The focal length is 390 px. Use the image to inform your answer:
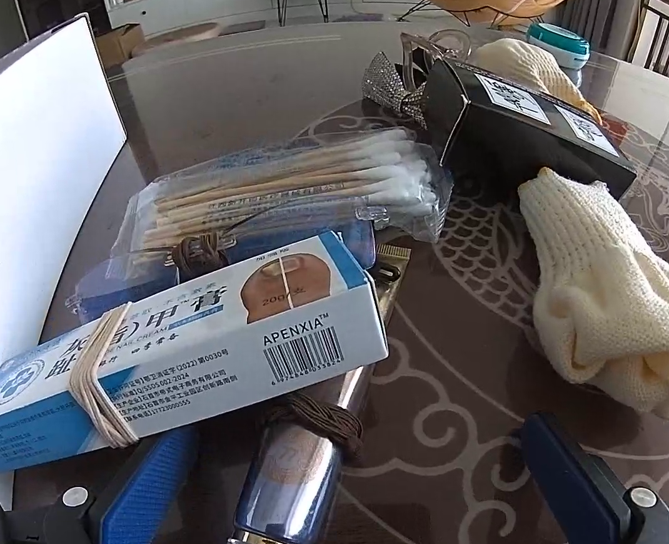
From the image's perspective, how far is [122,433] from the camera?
0.082 m

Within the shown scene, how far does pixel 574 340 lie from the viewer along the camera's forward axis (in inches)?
3.96

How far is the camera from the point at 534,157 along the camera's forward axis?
0.144 meters

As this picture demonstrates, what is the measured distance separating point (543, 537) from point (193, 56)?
463 mm

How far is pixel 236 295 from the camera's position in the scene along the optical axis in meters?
0.092

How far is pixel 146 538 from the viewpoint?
0.067m

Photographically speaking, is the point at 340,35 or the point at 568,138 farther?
the point at 340,35

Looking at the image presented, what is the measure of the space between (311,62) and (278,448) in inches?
12.13

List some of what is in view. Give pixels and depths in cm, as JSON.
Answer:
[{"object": "black box", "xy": [524, 133], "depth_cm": 13.6}, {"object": "blue-and-white cream box", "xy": [179, 352], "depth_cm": 8.0}, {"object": "sparkly clip", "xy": [392, 89], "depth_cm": 21.0}, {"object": "shiny blue bottle", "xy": [279, 502], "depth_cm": 7.9}, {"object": "rolled cream knitted cloth", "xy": [610, 301], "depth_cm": 9.0}]

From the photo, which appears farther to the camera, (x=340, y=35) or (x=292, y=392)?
(x=340, y=35)

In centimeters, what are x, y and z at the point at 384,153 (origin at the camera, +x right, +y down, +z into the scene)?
(2.1, -5.0, 15.5)

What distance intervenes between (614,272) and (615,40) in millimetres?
2621

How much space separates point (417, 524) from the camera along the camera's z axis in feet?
0.298

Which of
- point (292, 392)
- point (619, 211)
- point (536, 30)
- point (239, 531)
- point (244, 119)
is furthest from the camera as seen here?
point (536, 30)

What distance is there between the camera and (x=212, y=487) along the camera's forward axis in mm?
100

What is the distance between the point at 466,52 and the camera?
18.8cm

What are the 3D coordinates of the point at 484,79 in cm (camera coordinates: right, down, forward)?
(6.6, -8.9, 14.9)

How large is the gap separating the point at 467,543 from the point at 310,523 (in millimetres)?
48
